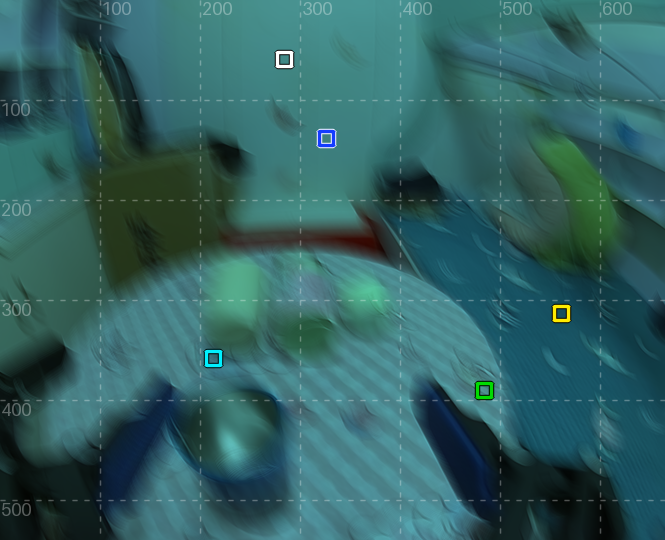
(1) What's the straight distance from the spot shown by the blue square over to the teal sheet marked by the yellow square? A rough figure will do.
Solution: 1396 mm
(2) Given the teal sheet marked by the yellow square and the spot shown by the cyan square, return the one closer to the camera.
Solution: the spot shown by the cyan square
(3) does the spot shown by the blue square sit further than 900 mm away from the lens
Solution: yep
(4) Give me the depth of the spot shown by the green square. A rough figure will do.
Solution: 317 mm
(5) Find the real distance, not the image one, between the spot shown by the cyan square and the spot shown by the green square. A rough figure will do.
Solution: 317 mm
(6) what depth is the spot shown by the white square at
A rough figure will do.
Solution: 1409 mm
